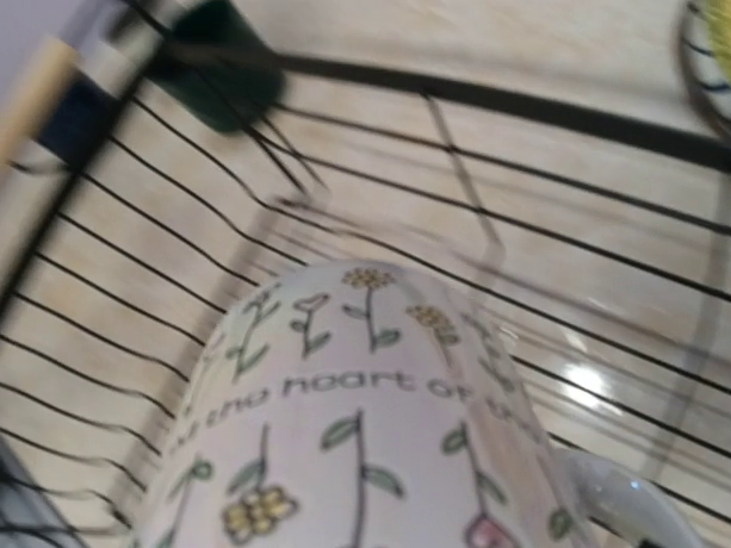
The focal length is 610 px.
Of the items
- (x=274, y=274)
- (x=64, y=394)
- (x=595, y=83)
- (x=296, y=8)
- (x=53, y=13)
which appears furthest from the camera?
(x=53, y=13)

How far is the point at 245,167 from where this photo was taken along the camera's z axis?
0.485 m

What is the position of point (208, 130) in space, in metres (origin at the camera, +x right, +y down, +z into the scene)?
(-0.141, -0.129, 0.528)

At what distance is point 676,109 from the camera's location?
0.339 meters

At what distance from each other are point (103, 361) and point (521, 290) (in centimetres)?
33.9

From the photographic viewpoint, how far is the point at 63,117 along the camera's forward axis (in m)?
0.470

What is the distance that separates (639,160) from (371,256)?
177 millimetres

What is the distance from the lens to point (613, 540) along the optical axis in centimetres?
26.8

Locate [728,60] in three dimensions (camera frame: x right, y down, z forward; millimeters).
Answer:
(200, -118, 296)

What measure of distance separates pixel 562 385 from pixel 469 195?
0.440 feet

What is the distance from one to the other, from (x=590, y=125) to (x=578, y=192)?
166 mm

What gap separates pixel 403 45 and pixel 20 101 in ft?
0.941

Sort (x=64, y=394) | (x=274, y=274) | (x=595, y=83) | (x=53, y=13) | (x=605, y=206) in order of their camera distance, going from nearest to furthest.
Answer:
(x=605, y=206) → (x=595, y=83) → (x=274, y=274) → (x=64, y=394) → (x=53, y=13)

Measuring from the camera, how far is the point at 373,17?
48.9 centimetres

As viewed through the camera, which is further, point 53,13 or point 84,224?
point 53,13

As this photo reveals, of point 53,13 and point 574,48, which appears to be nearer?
point 574,48

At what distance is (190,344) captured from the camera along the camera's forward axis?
43.6cm

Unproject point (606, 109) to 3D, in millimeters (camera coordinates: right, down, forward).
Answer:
(151, -104, 361)

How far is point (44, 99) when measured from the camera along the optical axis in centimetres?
29.5

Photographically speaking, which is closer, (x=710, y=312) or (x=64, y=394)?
(x=710, y=312)

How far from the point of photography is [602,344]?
30.8 centimetres

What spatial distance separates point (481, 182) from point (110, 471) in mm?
340

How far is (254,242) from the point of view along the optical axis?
1.462 ft
